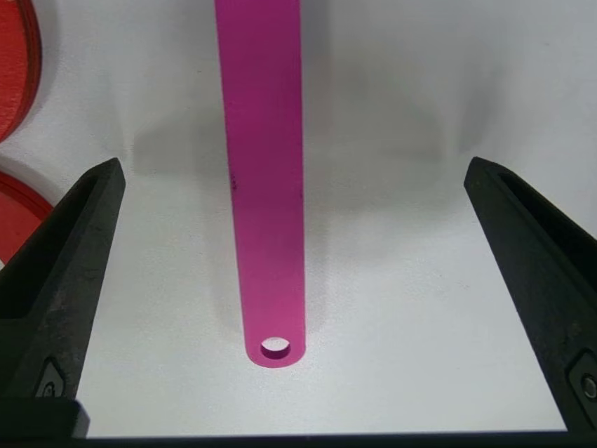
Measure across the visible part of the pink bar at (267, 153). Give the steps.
Actual span ≈ 2.0 cm
Opposite edges: (227, 155), (303, 152)
Span in pixels = sqrt((303 - 227)^2 + (155 - 152)^2) = 76 px
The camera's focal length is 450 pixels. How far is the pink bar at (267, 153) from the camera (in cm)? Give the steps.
Distance from the camera = focal length * actual span / span in pixels = 450 * 2.0 / 76 = 11.8 cm
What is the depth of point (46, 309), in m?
0.07
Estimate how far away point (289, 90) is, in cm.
11.1
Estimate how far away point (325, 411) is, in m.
0.17
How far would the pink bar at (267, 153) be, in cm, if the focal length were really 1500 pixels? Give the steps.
Distance from the camera = focal length * actual span / span in pixels = 1500 * 2.0 / 76 = 39.5 cm
